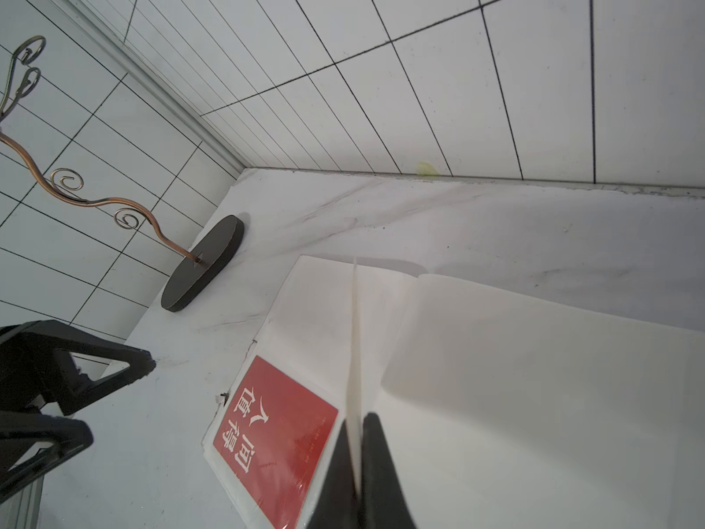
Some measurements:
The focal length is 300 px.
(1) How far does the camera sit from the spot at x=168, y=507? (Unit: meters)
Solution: Approximately 0.334 meters.
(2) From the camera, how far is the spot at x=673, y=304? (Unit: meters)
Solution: 0.166 meters from the camera.
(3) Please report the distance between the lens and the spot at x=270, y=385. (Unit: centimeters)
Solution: It's 32.2 centimeters away.
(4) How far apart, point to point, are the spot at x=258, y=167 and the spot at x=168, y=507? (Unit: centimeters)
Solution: About 61.2 centimeters apart.
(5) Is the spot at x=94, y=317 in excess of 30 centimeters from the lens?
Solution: yes
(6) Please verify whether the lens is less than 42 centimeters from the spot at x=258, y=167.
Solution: no
